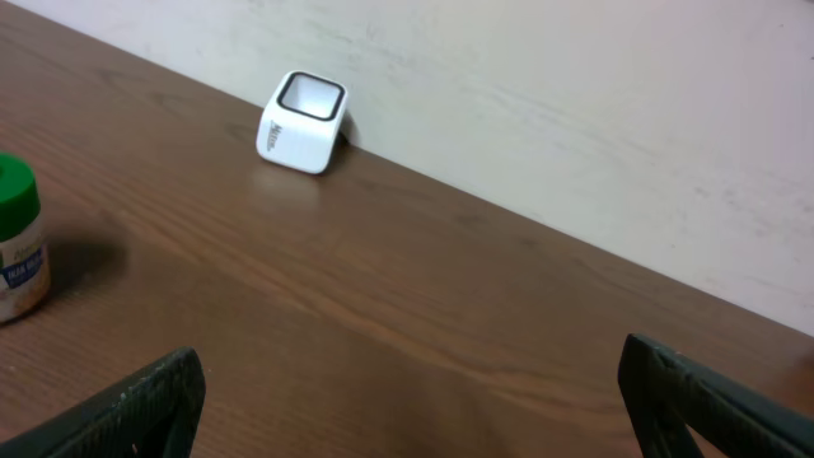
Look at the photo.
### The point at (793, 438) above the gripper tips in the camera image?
no

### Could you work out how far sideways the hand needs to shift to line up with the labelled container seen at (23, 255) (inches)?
left 8.5

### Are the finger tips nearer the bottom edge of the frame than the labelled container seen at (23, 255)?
yes

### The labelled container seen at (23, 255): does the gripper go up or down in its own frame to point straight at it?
down

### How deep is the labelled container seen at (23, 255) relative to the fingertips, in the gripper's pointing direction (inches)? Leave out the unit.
5.2

